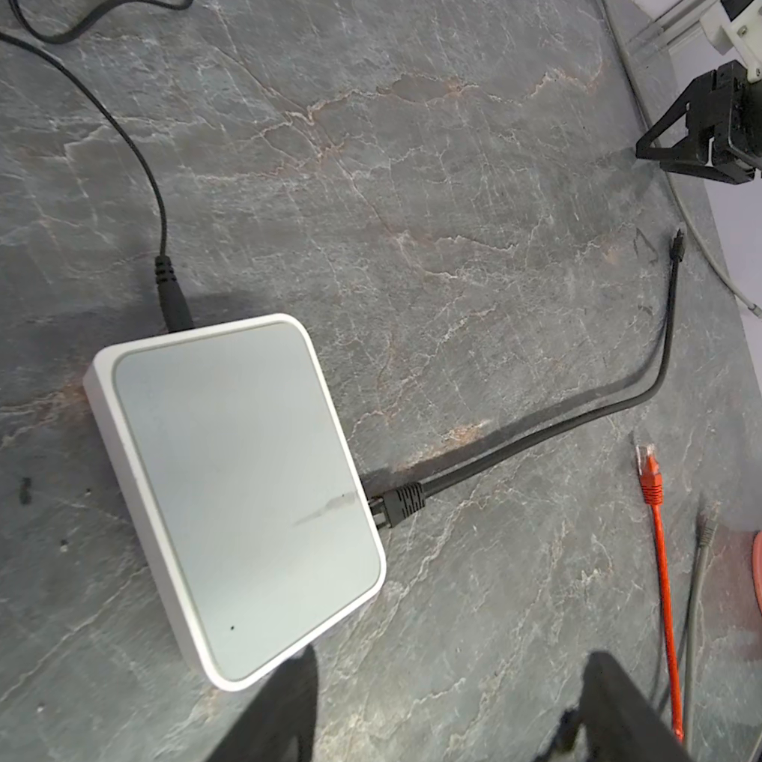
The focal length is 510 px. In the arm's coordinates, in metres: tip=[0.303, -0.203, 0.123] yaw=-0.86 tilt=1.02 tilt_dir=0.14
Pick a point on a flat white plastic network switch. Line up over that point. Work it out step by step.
Flat white plastic network switch: at (240, 485)
Where the gripper would land: (246, 651)
Gap right in the picture: about -0.008 m
Gap up in the picture: about 0.047 m
Picture right, in the arm's axes = (cos(yaw), sin(yaw)) = (cos(-0.86), sin(-0.86)) = (0.652, -0.758)
Picture up, in the arm's axes = (-sin(yaw), cos(yaw)) = (0.758, 0.652)
Move = gap right * picture right + gap up * picture up = -0.008 * (0.652, -0.758) + 0.047 * (0.758, 0.652) = (0.030, 0.037) m
Target = tip + move = (0.303, -0.203) + (0.030, 0.037) = (0.333, -0.166) m
Length of the move = sqrt(0.030^2 + 0.037^2) = 0.048 m
Already lined up (within 0.02 m)? 0.048 >= 0.02, so no
